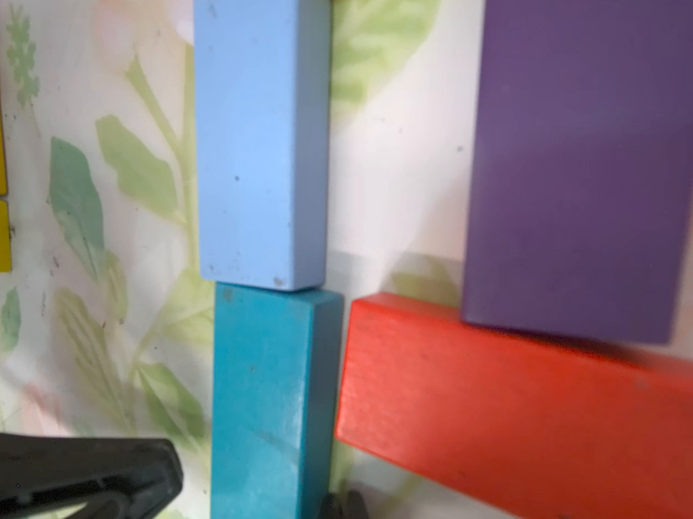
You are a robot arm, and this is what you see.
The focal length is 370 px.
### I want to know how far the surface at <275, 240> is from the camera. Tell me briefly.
The distance between the lens and the surface at <275, 240> is 8.2 centimetres.

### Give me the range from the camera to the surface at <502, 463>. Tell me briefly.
The range from the camera to the surface at <502, 463> is 6.3 centimetres.

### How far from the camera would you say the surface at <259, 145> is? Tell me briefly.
Along the camera's viewing axis, the surface at <259, 145> is 8.2 centimetres out.

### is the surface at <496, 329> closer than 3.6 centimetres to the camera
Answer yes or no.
No

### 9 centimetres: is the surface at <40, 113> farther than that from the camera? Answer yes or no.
Yes

